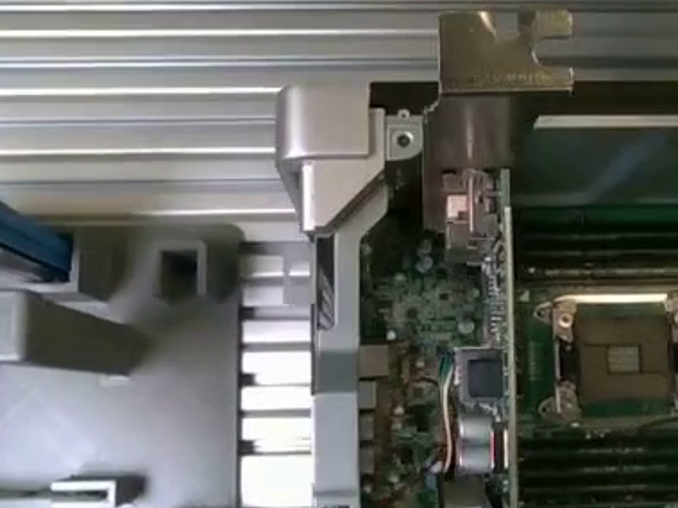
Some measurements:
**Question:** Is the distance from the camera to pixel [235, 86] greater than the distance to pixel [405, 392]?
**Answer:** yes

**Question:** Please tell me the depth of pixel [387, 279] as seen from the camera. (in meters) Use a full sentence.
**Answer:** The distance from the camera to pixel [387, 279] comes out to 0.413 m.

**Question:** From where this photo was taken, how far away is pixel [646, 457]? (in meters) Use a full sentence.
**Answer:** From the lens, pixel [646, 457] is about 0.377 m away.

